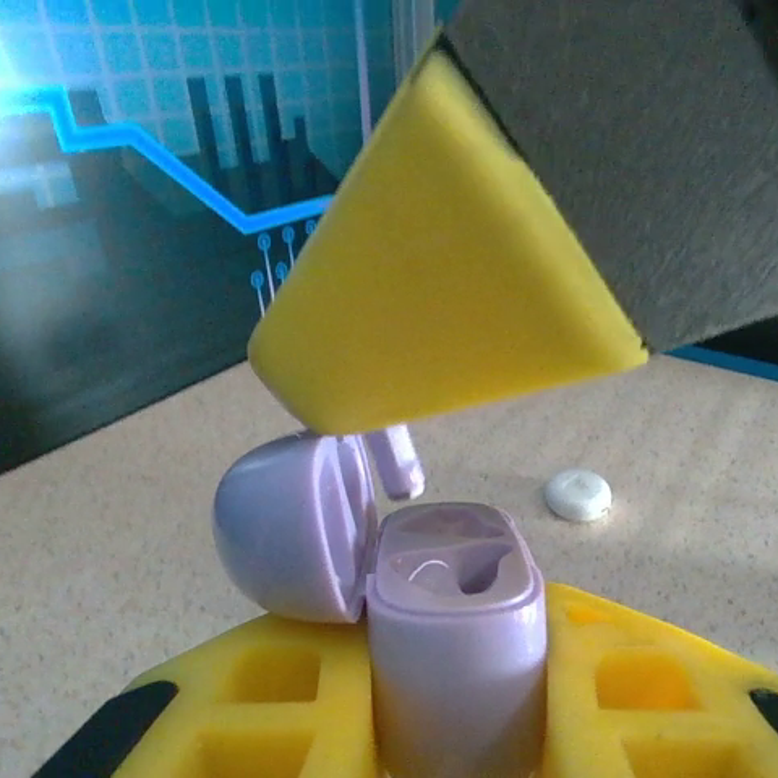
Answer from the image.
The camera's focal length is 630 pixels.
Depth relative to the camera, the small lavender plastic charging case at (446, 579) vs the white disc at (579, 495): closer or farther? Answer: closer
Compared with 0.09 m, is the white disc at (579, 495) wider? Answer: no
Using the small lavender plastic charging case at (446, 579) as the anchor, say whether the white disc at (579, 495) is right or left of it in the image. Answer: right
